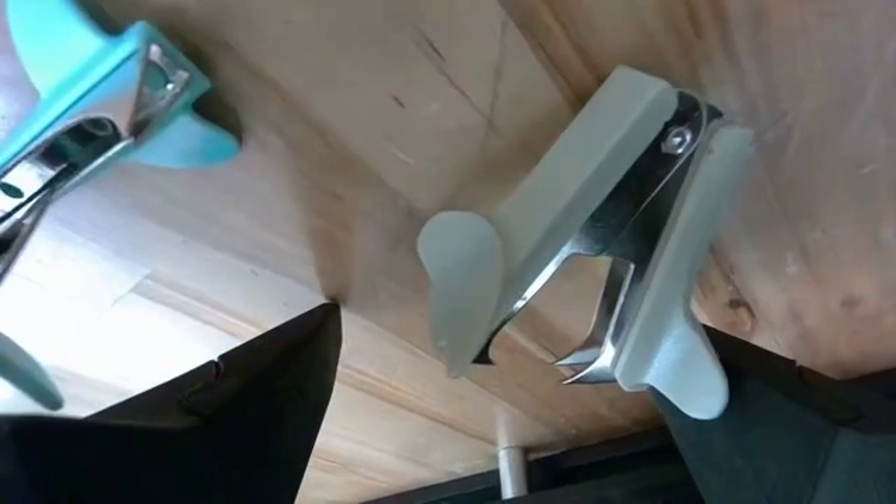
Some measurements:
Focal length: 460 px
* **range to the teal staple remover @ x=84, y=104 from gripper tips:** 9 cm
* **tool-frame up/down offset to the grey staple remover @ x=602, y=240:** up 3 cm
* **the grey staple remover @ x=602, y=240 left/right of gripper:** right
